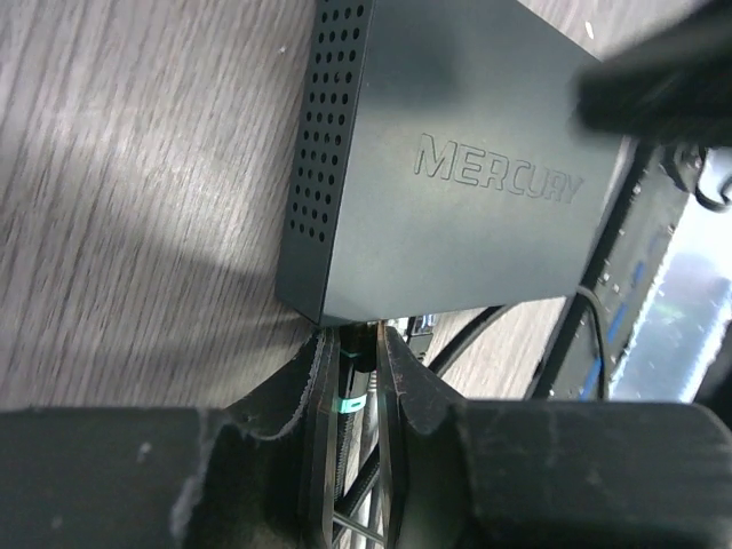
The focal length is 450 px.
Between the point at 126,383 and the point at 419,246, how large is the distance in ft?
0.293

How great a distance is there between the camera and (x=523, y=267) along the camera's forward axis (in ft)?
0.598

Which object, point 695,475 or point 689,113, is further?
point 689,113

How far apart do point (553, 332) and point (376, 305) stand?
8.25 inches

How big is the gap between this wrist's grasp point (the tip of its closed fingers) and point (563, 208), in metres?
0.106

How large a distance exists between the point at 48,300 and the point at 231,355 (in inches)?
1.98

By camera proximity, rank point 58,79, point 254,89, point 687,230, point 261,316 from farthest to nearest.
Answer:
1. point 687,230
2. point 261,316
3. point 254,89
4. point 58,79

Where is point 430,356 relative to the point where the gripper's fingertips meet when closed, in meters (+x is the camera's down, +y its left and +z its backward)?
(0.017, -0.032, -0.052)

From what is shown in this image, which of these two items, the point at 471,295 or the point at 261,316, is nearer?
the point at 261,316

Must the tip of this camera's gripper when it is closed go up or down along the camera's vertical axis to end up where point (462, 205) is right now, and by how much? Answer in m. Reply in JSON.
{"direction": "up", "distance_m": 0.041}

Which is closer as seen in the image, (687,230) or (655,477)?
(655,477)

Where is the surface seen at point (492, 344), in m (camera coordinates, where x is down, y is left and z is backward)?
(0.036, -0.067, -0.239)

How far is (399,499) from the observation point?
61 millimetres

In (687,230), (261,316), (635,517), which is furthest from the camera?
(687,230)

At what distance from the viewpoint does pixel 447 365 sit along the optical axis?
19.3 cm

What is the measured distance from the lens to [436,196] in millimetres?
135

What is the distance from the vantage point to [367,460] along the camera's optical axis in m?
0.164

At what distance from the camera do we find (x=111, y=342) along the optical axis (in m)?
0.111

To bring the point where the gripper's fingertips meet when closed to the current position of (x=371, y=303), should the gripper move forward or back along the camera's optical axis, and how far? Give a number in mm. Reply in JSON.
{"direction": "back", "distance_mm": 19}

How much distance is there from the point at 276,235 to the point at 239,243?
0.012 metres

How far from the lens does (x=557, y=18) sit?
7.41 inches

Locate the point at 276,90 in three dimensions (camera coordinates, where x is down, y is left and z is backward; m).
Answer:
(-0.049, 0.024, -0.119)

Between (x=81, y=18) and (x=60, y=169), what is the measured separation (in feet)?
0.099

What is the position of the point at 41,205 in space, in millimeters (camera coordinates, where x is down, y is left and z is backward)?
(-15, 68, -93)

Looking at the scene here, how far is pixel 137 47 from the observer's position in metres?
0.096

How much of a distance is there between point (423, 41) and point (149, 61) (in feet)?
0.216

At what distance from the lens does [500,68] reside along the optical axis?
136mm
